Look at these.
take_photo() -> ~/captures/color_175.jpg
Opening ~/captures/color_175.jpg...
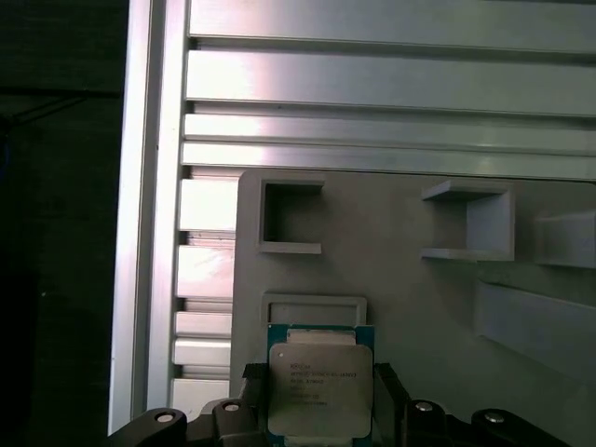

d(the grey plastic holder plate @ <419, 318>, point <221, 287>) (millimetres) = 118
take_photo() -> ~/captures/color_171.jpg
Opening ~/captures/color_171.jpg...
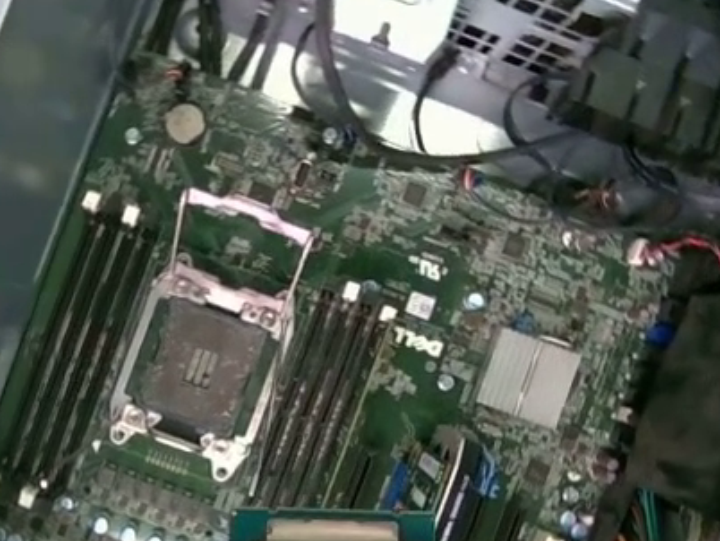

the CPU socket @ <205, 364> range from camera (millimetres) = 352
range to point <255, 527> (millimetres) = 147
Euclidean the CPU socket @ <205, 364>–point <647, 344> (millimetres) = 229
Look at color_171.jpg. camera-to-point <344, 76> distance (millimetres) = 391
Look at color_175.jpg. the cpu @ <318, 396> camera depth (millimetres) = 147
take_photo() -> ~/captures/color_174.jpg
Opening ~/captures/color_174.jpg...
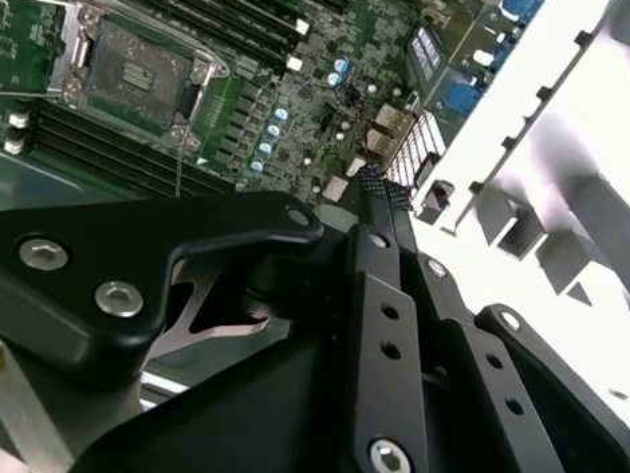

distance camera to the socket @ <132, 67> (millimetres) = 337
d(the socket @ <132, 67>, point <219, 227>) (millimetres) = 277
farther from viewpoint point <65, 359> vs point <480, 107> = point <480, 107>
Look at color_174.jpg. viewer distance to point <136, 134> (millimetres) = 363
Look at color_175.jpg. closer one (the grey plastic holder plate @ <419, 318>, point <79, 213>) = grey plastic holder plate @ <419, 318>
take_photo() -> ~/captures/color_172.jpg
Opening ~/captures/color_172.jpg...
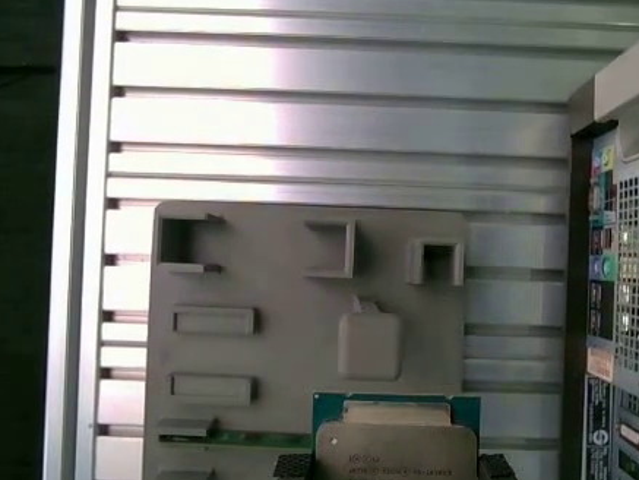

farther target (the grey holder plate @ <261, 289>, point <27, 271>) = point <27, 271>
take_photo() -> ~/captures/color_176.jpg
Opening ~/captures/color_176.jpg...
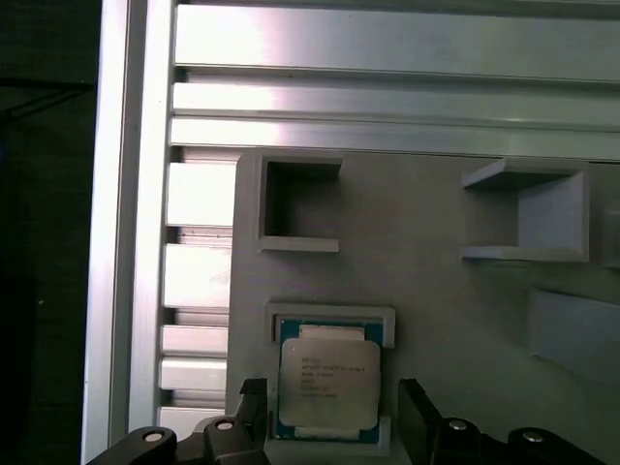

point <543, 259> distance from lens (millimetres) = 143
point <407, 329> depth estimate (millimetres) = 181
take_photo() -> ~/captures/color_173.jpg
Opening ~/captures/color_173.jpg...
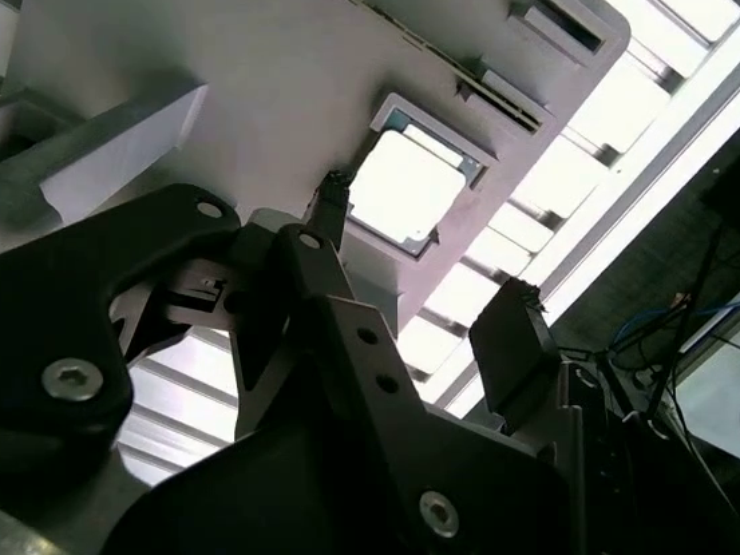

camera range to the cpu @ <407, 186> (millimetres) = 235
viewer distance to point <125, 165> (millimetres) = 183
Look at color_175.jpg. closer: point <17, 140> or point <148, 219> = point <148, 219>
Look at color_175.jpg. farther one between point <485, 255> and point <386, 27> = point <386, 27>
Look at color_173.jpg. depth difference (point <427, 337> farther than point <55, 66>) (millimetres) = 74
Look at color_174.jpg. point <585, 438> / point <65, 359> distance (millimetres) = 86
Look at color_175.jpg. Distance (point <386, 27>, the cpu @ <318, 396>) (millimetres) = 211
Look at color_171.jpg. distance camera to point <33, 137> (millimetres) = 287
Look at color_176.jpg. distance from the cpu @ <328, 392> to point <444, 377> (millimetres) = 57
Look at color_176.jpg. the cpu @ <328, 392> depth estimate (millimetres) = 165
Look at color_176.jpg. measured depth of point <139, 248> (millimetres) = 189
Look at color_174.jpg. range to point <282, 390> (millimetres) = 76
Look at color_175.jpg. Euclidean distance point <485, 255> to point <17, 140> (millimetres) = 1276
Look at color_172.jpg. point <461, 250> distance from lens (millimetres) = 358
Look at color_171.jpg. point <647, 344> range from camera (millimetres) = 383
